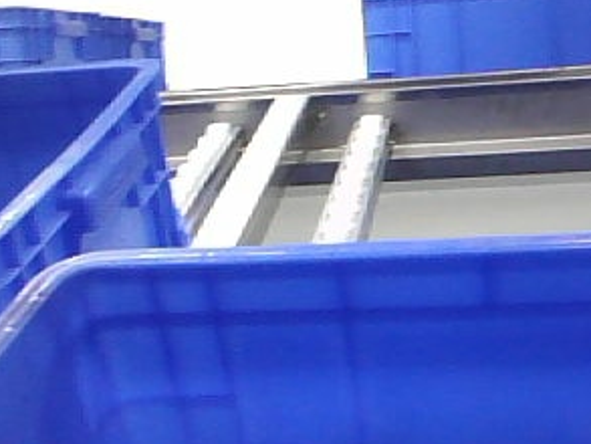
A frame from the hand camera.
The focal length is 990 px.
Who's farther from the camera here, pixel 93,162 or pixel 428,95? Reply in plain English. Given pixel 93,162 and pixel 428,95, the farther one from the lens is pixel 428,95.
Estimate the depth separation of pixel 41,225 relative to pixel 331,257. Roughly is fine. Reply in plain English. Pixel 41,225 sits deeper in the scene than pixel 331,257, by 125 mm.
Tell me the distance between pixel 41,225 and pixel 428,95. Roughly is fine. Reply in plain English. The Euclidean distance from pixel 41,225 to pixel 428,95 measures 627 mm.
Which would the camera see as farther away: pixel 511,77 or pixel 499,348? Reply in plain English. Between pixel 511,77 and pixel 499,348, the object deeper in the scene is pixel 511,77.
